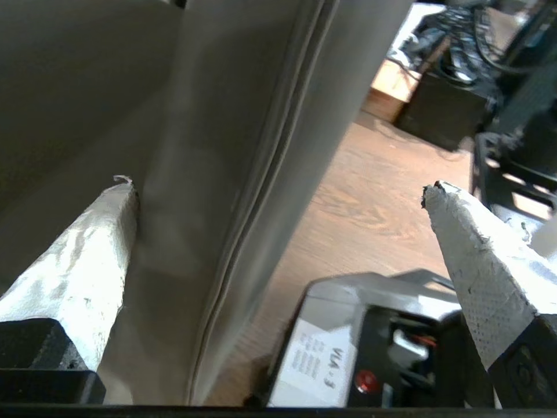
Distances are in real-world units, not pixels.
Input: Distance from pixel (344, 232) to pixel (380, 245)?
Output: 11.6 centimeters
Input: checking depth order, pixel (380, 245) or pixel (220, 394) nearer the camera?
Output: pixel (220, 394)
Input: Compute the norm of the vector from pixel (387, 99) to pixel (382, 194).
Output: 41.7 centimeters
Input: For this image, determine the depth of pixel (387, 99).
Output: 151.5 centimeters
